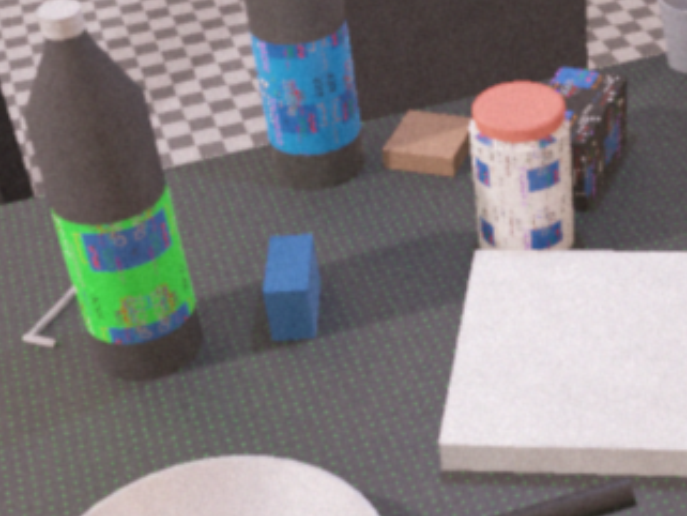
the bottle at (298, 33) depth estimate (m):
1.33
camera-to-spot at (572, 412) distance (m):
1.09
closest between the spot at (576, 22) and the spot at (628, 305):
spot at (628, 305)
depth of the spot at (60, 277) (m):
1.36
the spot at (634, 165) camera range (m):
1.39
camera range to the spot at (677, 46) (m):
1.51
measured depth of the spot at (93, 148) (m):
1.10
